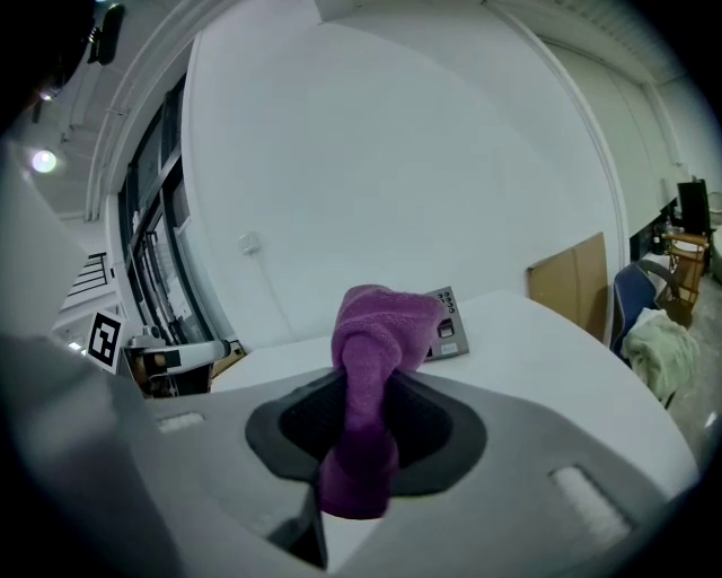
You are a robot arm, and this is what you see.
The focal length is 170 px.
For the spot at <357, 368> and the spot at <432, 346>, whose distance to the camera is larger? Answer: the spot at <432, 346>
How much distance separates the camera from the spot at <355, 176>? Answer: 0.580 m
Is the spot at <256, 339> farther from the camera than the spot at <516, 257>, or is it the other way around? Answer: the spot at <256, 339>
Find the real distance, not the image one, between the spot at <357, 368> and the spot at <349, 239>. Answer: 0.593 m
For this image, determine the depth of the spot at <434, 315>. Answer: 0.112 m
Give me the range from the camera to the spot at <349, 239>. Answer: 0.643 m
